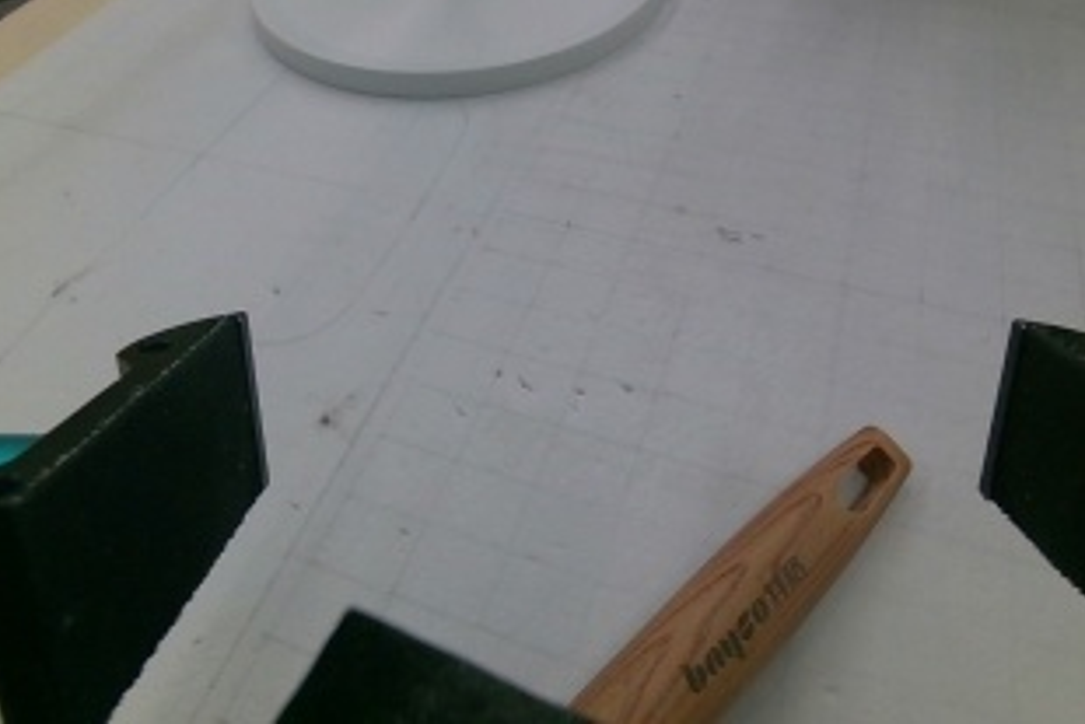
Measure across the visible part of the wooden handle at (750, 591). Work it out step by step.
Real span ≈ 2.2 cm
Endpoints: (715, 558), (790, 630)
Apparent span = √((790 − 715)² + (630 − 558)²) = 104 px
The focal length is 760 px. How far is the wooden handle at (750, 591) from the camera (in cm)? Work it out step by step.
Distance = focal length × real span ÷ apparent span = 760 × 2.2 ÷ 104 = 16.1 cm
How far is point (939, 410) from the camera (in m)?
0.215
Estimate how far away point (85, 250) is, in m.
0.274
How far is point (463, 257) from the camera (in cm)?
26.3
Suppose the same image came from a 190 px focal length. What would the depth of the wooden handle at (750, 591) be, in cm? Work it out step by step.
Distance = focal length × real span ÷ apparent span = 190 × 2.2 ÷ 104 = 4.0 cm
